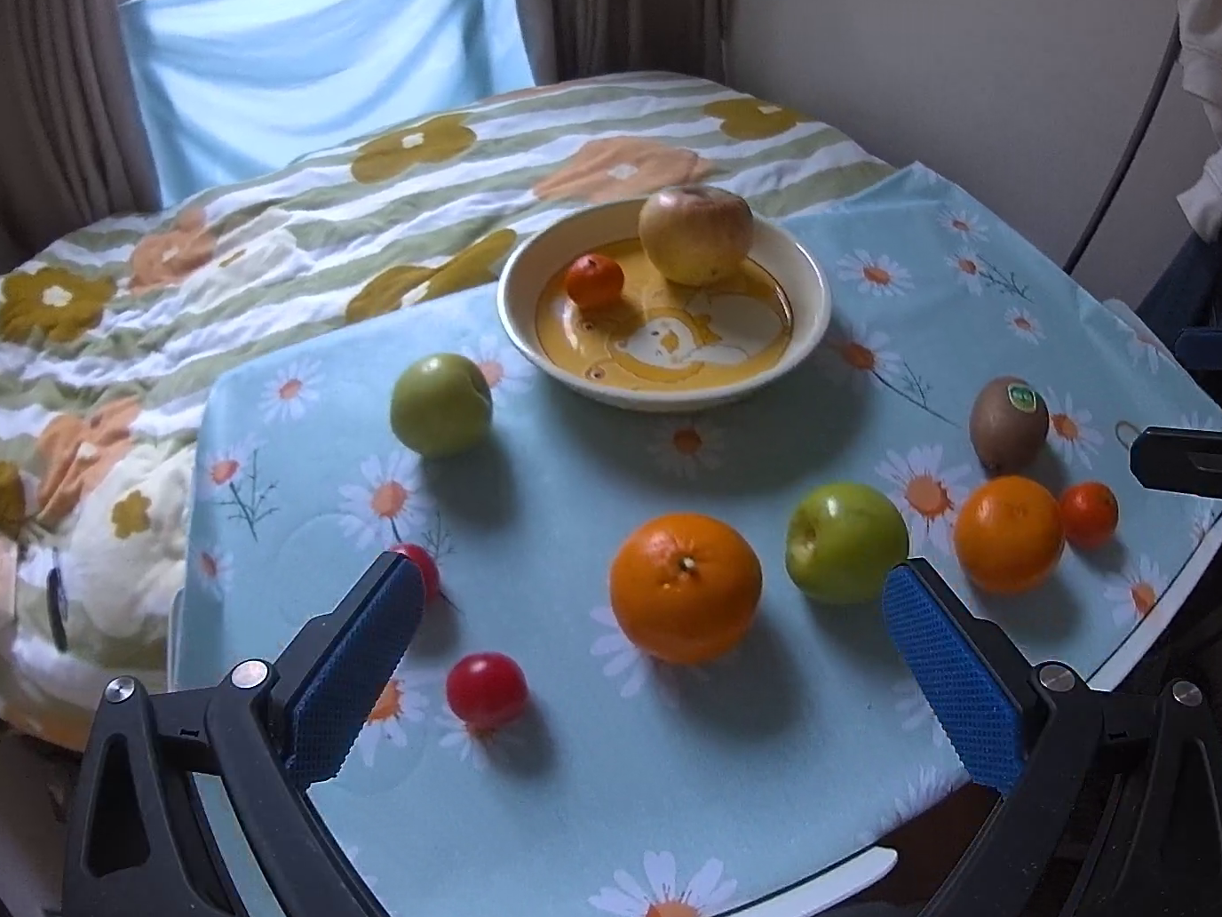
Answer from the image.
Query: Which way should the camera pan to bring the green apple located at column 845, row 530 to the centre of the view, right or left?
Result: right
Query: To crop away whatever lies beyond the kiwi, on the side opposite the tangerine located at column 686, row 582, which edge of the image would you trim, left or right?
Result: right
Query: To get the green apple more centred, should the arm rotate the camera a bit left?
Result: no
